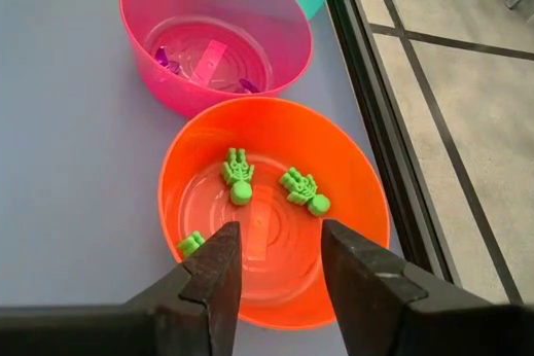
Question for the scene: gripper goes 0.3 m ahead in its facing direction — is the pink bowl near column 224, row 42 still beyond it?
nope

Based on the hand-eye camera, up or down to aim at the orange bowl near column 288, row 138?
up

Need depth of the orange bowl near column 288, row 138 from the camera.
about 0.202 m

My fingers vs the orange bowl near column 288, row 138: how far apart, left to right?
right by 0.014 m

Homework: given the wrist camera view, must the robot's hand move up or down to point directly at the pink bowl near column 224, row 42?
up

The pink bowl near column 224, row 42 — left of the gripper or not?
yep

